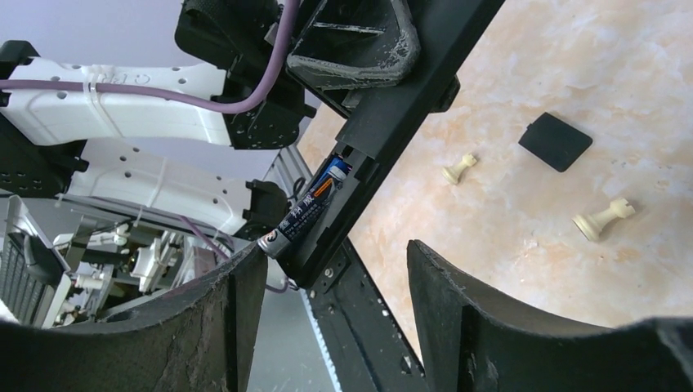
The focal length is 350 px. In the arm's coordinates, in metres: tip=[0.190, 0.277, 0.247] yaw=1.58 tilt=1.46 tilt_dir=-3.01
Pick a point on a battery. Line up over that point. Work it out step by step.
Battery: pixel (299, 220)
Where the gripper would land: (337, 247)
Error right in the image ~ 0.005 m, after correcting for the viewing angle (in raw pixels, the point is left of the landing spot)
Error up in the image ~ 0.003 m
Image right, in the arm's axes = (cos(yaw), sin(yaw)) = (cos(1.58), sin(1.58)) = (-0.009, 1.000)
Image up, in the arm's axes = (-sin(yaw), cos(yaw)) = (-1.000, -0.009)
Move = error right * image right + error up * image up = 0.005 * (-0.009, 1.000) + 0.003 * (-1.000, -0.009) = (-0.003, 0.005) m
Target = tip + move = (0.190, 0.277) + (-0.003, 0.005) = (0.187, 0.282) m
Length of the move = sqrt((-0.003)**2 + 0.005**2) = 0.006 m
Lined up already (within 0.02 m)? 0.006 < 0.02, so yes
